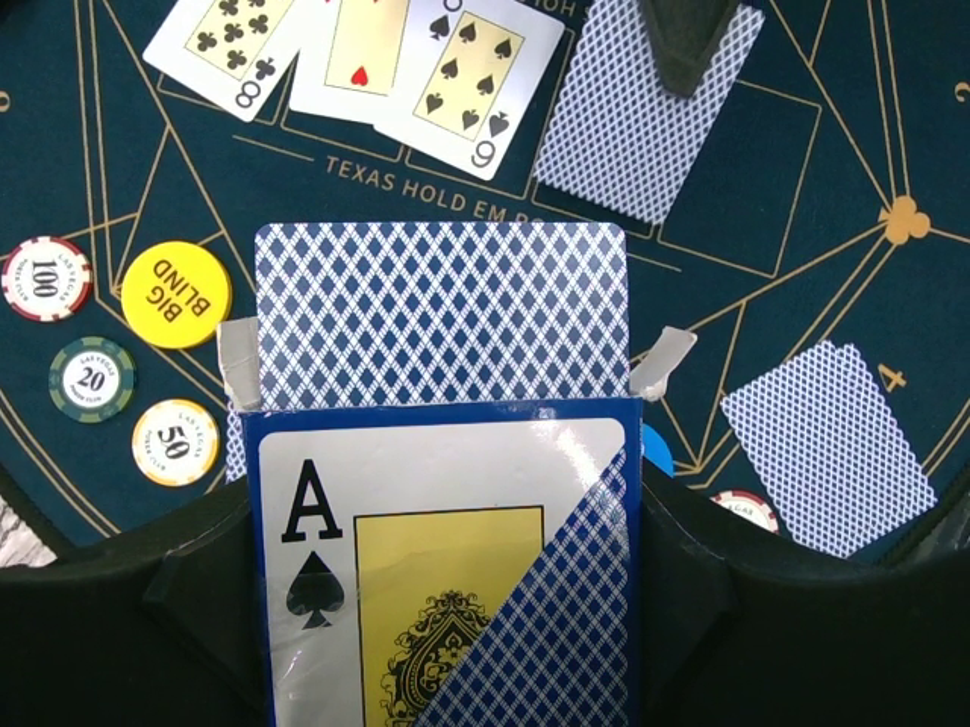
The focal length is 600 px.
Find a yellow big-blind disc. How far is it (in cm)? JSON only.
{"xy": [176, 288], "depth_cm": 27.5}
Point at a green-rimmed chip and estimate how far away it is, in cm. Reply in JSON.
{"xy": [93, 371], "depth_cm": 27.6}
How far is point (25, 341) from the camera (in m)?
0.277
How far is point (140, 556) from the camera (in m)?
0.073
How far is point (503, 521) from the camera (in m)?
0.098
